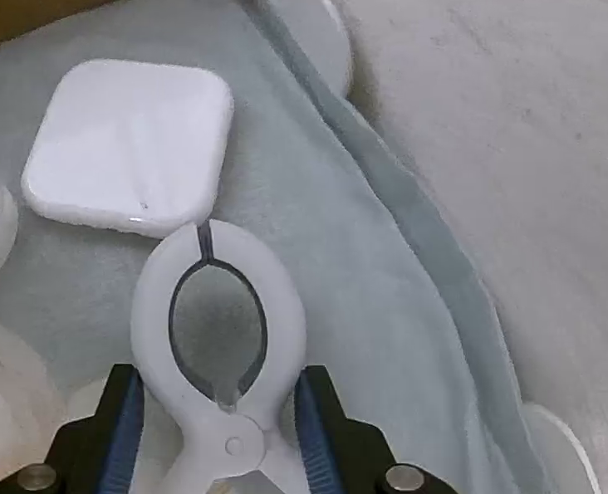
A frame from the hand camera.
- Given the spot at (x=344, y=458) and the spot at (x=598, y=183), return the one farther from the camera.
a. the spot at (x=598, y=183)
b. the spot at (x=344, y=458)
- a
- Of the two, the spot at (x=209, y=328) and the spot at (x=154, y=346), which one is farther back?
a. the spot at (x=154, y=346)
b. the spot at (x=209, y=328)
- b
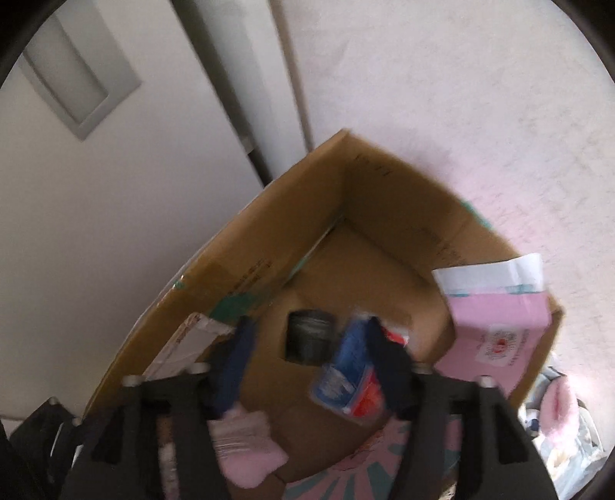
- Given the spot at (x=403, y=409) and the spot at (x=363, y=443), return the one farther from the camera.
a. the spot at (x=363, y=443)
b. the spot at (x=403, y=409)
- a
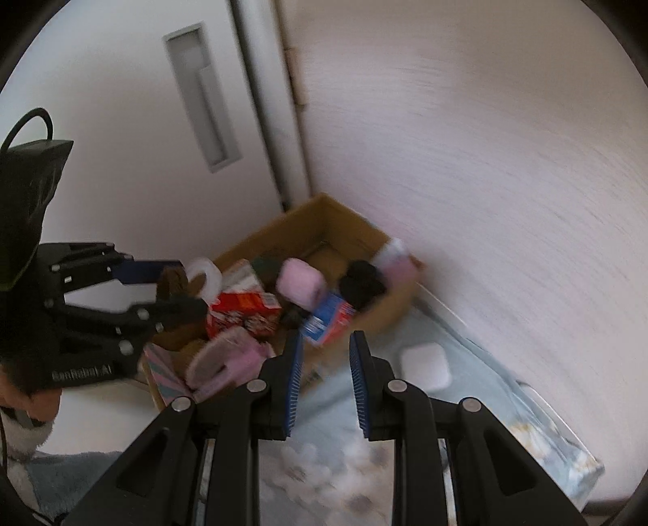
- Given the spot at (x=195, y=383) and the spot at (x=271, y=259), return the one farther from the camera.
a. the spot at (x=271, y=259)
b. the spot at (x=195, y=383)
- a
